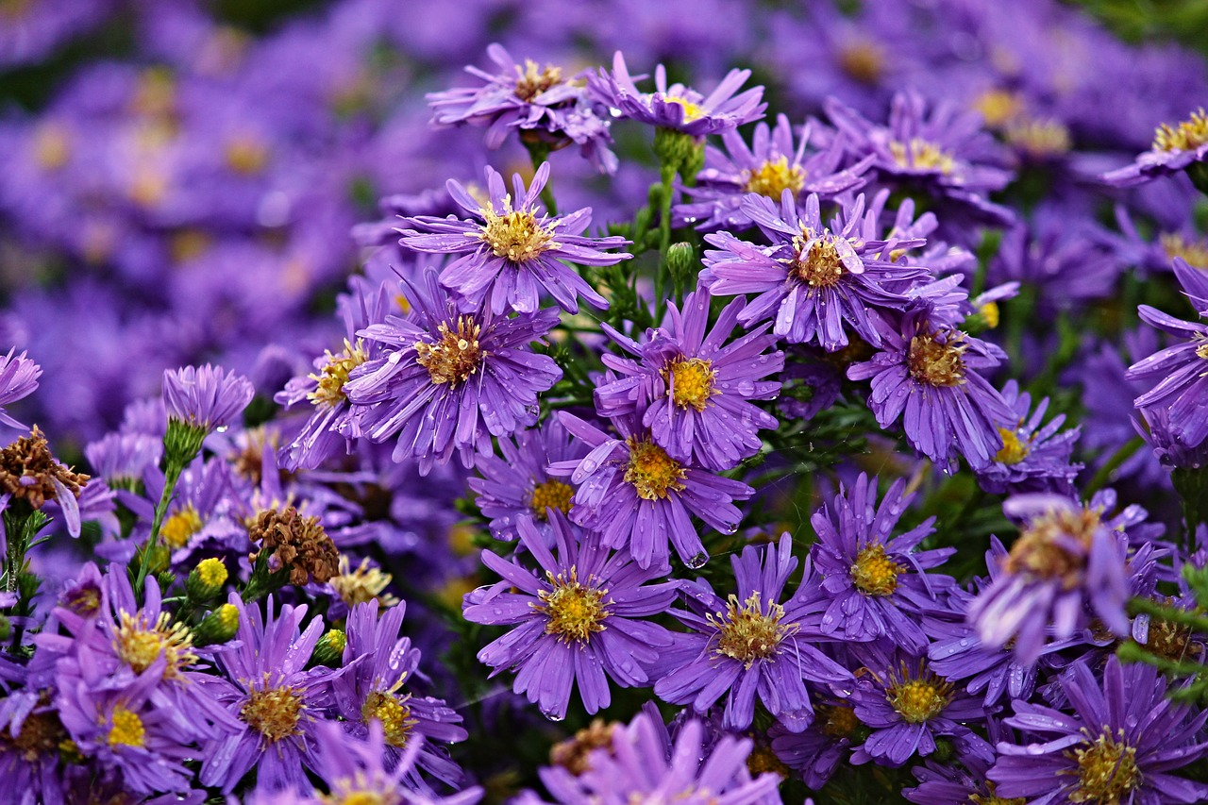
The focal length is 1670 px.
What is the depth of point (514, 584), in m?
0.26
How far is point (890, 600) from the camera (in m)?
0.26
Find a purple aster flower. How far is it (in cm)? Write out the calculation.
Pixel: (512, 246)
Endpoints: (404, 223), (630, 257)
Size in pixels = √((630 − 404)² + (257 − 223)²) = 229 px
Physical size ≈ 3.5 cm
Distance = focal length × physical size ÷ size in pixels = 1670 × 3.5 ÷ 229 = 25.5 cm
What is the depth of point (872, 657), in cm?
26.0
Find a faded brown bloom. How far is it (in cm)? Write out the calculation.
Pixel: (296, 544)
Endpoints: (257, 516), (336, 573)
Size in pixels = √((336 − 257)² + (573 − 516)²) = 97 px
Physical size ≈ 1.5 cm
Distance = focal length × physical size ÷ size in pixels = 1670 × 1.5 ÷ 97 = 25.8 cm
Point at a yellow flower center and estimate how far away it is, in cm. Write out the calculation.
Pixel: (1048, 545)
Endpoints: (1009, 572), (1098, 513)
Size in pixels = √((1098 − 1009)² + (572 − 513)²) = 107 px
Physical size ≈ 1.4 cm
Distance = focal length × physical size ÷ size in pixels = 1670 × 1.4 ÷ 107 = 21.9 cm
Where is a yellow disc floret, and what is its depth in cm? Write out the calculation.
Pixel: (573, 607)
Endpoints: (546, 572), (595, 632)
Size in pixels = √((595 − 546)² + (632 − 572)²) = 77 px
Physical size ≈ 1.2 cm
Distance = focal length × physical size ÷ size in pixels = 1670 × 1.2 ÷ 77 = 26.0 cm
